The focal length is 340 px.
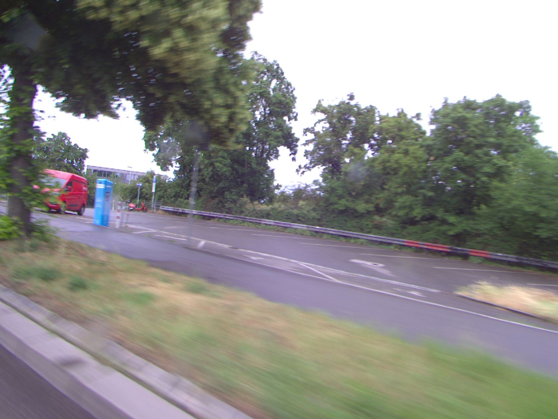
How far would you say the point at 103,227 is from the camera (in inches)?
532

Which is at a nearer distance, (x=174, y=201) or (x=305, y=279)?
(x=305, y=279)

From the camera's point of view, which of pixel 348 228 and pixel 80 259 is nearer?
pixel 80 259

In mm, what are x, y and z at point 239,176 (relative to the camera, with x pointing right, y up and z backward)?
(-3370, 2683, -29628)

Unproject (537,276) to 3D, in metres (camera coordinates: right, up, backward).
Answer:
(12.17, -3.03, -15.59)

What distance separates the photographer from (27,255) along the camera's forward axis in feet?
20.5

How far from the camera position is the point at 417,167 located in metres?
19.7

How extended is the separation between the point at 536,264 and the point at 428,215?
574cm

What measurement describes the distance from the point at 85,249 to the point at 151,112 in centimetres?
414

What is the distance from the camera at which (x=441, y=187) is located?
66.9 feet

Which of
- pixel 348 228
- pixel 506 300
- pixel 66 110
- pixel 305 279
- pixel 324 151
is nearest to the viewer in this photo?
pixel 305 279

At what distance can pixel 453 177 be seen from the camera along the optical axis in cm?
1829

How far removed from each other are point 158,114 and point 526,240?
1858cm

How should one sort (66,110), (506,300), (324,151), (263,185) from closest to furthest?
(506,300)
(66,110)
(324,151)
(263,185)

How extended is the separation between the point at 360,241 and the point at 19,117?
18573 millimetres

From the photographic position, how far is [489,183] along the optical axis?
17864 millimetres

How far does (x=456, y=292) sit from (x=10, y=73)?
39.5 feet

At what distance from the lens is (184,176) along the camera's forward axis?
34445 millimetres

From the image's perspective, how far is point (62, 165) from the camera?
58.1 metres

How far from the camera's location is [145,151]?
32.6 m

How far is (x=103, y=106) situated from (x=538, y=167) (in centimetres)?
1910

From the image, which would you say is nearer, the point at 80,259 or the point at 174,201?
the point at 80,259

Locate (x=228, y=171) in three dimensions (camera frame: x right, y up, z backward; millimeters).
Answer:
(-3894, 2839, -27017)
